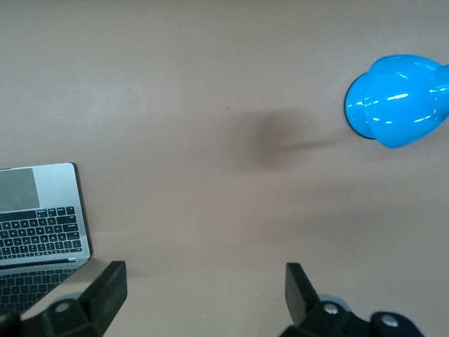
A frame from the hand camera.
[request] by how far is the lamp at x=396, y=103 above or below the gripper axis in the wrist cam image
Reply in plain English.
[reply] Nudge it 0.12 metres up.
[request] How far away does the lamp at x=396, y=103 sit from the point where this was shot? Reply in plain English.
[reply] 0.32 metres.
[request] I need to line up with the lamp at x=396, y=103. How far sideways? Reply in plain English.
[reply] Looks like 0.21 metres to the right.
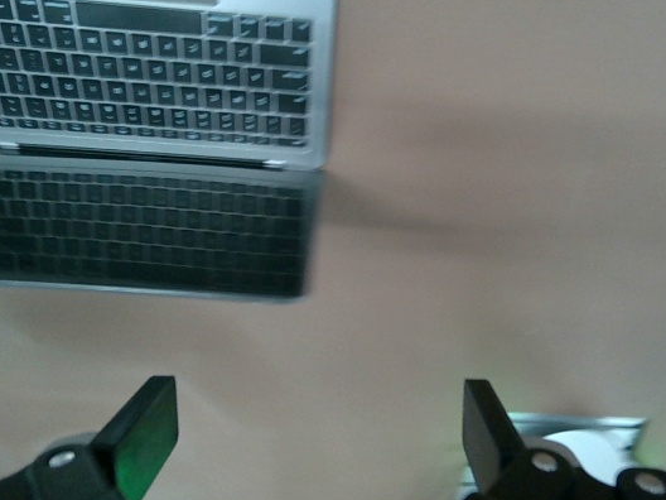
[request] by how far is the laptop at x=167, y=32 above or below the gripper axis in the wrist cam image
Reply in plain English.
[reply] Nudge it 0.17 metres up.
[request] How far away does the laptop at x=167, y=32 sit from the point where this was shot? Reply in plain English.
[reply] 0.37 metres.
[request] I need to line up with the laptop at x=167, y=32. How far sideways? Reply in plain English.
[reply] Looks like 0.13 metres to the left.
